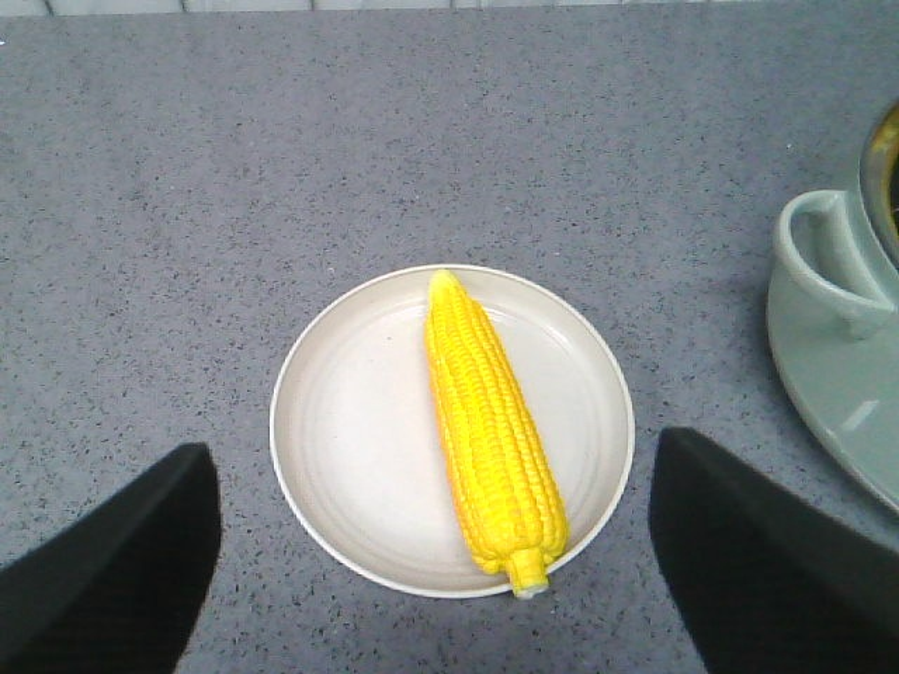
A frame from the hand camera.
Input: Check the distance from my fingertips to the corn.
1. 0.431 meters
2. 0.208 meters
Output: 2.
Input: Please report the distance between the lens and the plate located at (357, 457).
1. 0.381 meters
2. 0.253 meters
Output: 1.
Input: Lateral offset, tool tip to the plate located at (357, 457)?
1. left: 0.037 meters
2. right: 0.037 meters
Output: 1.
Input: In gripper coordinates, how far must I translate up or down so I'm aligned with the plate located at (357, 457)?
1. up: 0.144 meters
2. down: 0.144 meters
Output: 2.
